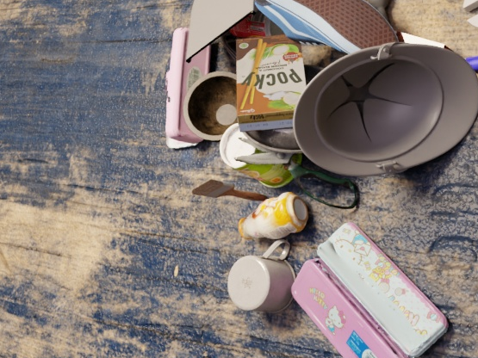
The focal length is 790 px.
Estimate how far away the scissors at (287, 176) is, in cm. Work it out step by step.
Opposite edges: (234, 156), (360, 197)
Real size across the view ≈ 19.7 cm
Size in pixels = √((360 - 234)² + (197 - 156)²) = 133 px
Distance = focal length · real size / size in pixels = 790 · 19.7 / 133 = 117.0 cm
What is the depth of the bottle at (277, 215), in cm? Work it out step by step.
Opposite edges: (238, 231), (307, 207)
Real size across the view ≈ 11.3 cm
Size in pixels = √((307 - 238)² + (231 - 207)²) = 73 px
Distance = focal length · real size / size in pixels = 790 · 11.3 / 73 = 122.3 cm
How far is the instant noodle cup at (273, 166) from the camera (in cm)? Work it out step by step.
Opposite edges: (219, 141), (293, 177)
Real size across the view ≈ 12.8 cm
Size in pixels = √((293 - 219)² + (177 - 141)²) = 82 px
Distance = focal length · real size / size in pixels = 790 · 12.8 / 82 = 123.3 cm
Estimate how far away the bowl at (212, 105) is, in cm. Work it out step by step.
Opposite edges: (211, 72), (211, 141)
Real size across the view ≈ 11.6 cm
Size in pixels = 141 - 72 = 69 px
Distance = focal length · real size / size in pixels = 790 · 11.6 / 69 = 132.8 cm
